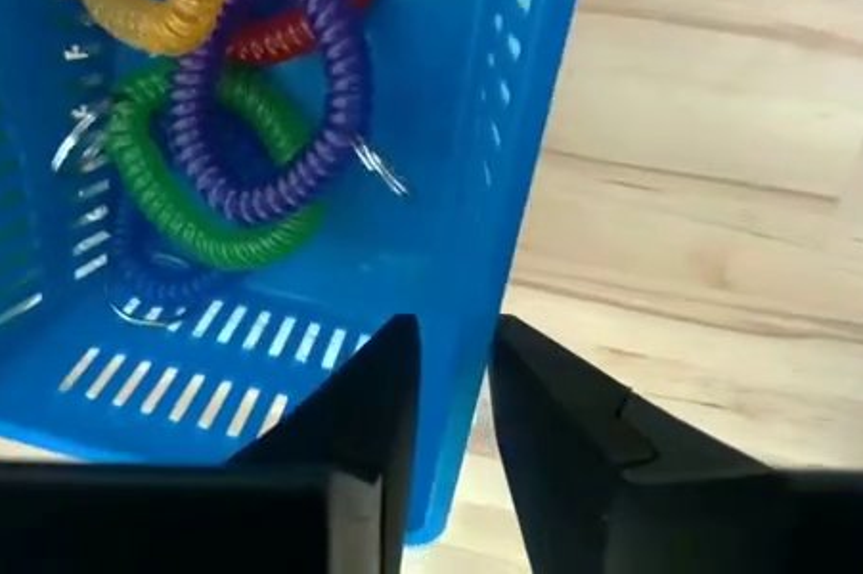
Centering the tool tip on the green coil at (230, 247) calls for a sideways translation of 5.9 centimeters left.
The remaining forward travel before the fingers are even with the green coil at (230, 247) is 7.3 centimeters.
